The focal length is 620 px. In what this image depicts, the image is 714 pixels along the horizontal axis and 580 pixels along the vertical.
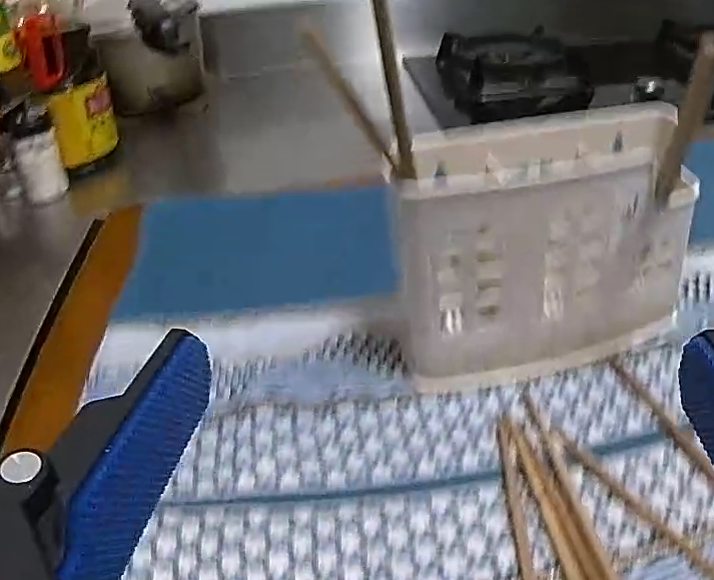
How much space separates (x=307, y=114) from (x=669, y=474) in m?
0.721

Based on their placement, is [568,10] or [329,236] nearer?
[329,236]

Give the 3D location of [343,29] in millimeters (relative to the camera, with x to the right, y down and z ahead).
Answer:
(-32, -474, 1066)

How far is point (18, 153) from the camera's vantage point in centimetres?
67.9

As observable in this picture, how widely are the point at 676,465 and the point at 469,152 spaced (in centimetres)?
22.4

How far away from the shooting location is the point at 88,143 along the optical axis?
748 mm

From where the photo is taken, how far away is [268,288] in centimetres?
49.3

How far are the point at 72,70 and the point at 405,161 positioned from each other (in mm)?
606

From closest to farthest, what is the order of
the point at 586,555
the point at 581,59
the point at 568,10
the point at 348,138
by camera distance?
1. the point at 586,555
2. the point at 348,138
3. the point at 581,59
4. the point at 568,10

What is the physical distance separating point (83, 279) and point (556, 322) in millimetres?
425

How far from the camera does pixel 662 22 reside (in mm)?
977

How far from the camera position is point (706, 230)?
1.574ft

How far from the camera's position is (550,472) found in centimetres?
32.1

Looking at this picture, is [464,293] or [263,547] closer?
[263,547]

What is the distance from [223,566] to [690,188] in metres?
0.349

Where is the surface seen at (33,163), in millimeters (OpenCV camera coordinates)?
(-409, -136, 687)

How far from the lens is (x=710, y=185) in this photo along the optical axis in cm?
52.3

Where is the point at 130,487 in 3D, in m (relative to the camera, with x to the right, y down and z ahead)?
(-0.036, 0.032, 0.089)

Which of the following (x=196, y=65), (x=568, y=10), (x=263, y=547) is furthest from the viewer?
(x=568, y=10)

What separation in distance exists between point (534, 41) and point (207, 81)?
0.583 m

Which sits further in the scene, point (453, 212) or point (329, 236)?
point (329, 236)

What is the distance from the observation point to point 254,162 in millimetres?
757

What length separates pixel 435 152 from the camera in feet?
1.167
